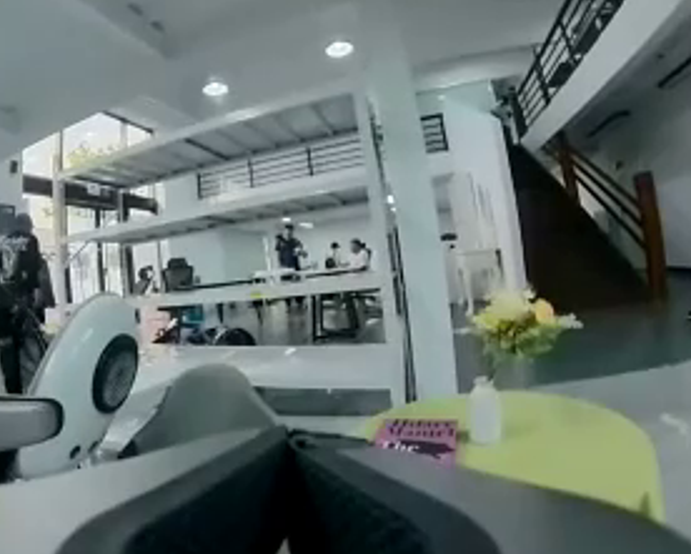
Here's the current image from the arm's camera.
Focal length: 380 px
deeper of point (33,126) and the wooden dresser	Not found
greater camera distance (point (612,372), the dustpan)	Dustpan not found
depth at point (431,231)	2.0 m
